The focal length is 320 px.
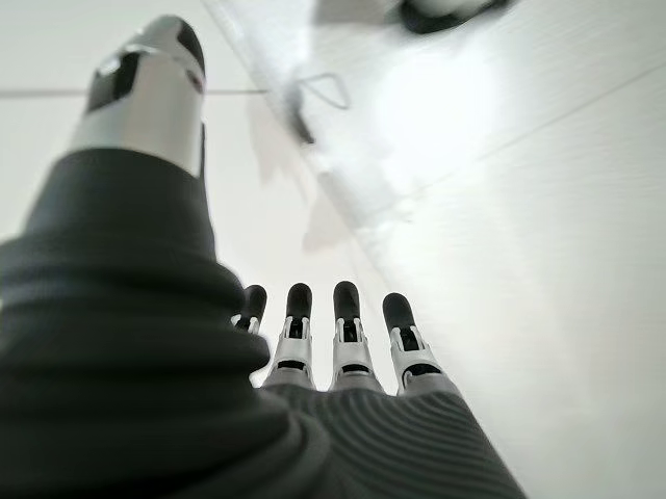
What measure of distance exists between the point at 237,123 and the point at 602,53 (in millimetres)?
584

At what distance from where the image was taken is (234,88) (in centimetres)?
43.3

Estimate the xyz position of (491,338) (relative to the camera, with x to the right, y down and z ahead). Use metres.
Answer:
(0.384, 0.227, 0.708)

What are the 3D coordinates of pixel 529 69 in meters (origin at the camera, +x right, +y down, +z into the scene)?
(0.359, -0.267, 0.553)

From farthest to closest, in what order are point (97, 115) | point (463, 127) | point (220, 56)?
point (463, 127), point (220, 56), point (97, 115)

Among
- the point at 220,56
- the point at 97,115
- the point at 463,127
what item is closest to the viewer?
the point at 97,115

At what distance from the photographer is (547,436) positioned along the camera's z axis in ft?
2.424

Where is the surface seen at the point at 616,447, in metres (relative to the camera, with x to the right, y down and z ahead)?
(0.657, 0.465, 0.721)

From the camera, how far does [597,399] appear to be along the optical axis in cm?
70.1

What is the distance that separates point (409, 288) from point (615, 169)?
0.412 metres

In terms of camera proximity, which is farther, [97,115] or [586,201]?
[586,201]

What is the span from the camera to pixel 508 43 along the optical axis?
0.544 meters

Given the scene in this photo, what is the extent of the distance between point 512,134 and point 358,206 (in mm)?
295

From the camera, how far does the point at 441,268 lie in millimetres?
687

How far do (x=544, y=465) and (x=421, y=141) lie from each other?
2.537 ft

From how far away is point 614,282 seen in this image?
0.642 metres

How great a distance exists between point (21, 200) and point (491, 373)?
83.9 cm

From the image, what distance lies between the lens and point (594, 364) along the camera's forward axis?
2.245 feet

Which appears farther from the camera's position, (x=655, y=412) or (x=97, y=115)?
(x=655, y=412)

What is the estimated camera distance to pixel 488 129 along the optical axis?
0.594 meters

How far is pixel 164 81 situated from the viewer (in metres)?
0.078

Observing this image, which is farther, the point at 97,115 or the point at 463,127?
the point at 463,127

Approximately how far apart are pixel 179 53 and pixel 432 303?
71.7cm
